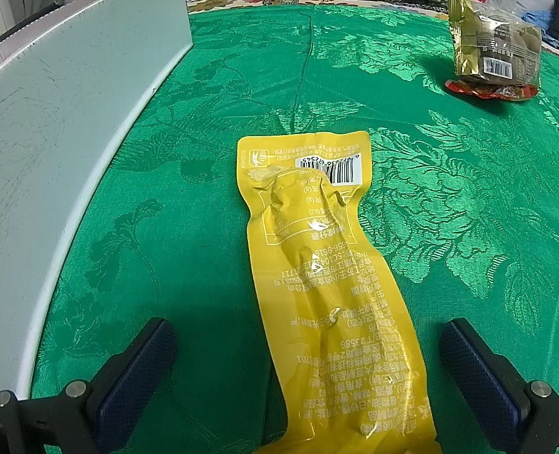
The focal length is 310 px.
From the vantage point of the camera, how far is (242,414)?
9.5 cm

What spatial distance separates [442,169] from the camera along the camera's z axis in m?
0.159

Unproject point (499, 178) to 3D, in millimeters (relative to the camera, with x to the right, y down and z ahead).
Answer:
(132, -30, 153)

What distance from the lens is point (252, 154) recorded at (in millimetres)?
149

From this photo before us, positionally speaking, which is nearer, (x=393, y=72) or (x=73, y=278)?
(x=73, y=278)

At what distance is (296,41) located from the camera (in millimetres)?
287

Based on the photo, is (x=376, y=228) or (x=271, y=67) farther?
(x=271, y=67)

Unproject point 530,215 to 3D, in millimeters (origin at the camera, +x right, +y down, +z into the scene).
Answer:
(141, -7, 135)

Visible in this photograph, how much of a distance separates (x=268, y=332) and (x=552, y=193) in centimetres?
19.3

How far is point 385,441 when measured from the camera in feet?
0.232

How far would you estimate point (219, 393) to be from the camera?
0.100 m

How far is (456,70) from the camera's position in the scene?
0.199m

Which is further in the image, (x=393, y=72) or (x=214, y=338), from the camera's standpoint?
(x=393, y=72)

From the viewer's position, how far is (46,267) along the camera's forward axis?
0.417 ft

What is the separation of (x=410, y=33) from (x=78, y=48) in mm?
359

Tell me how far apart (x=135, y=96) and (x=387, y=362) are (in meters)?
0.239

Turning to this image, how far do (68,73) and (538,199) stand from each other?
0.288 meters

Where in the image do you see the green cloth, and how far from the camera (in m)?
[480, 198], 0.145 m

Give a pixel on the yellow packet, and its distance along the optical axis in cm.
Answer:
(328, 304), 10.0 cm
